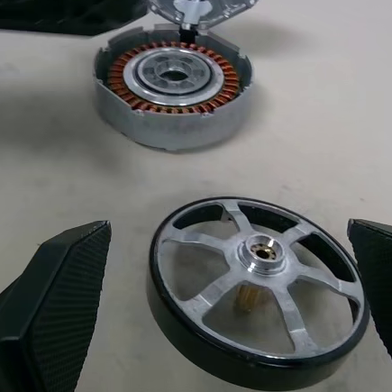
Depth to the round copper-wound motor housing at (172, 84), please. Measure in mm. Reply in plain English.

Roughly 210 millimeters.

How far off is the dark-rimmed spoked rotor at (258, 276) from whoever took this picture (mm)? Reply in plain English.

Approximately 134 millimeters.

how far behind the spot at (58, 287), depth-wise, is the spot at (174, 105) (mm)? Reply in plain English.

Something like 133 millimeters.

Quick one: depth of the spot at (241, 304) (mm)? Reply in plain English.

Roughly 151 millimeters.

Tell me the distance from the viewpoint to the spot at (381, 300). Measure in mm. Reply in plain English.

Approximately 86 millimeters.

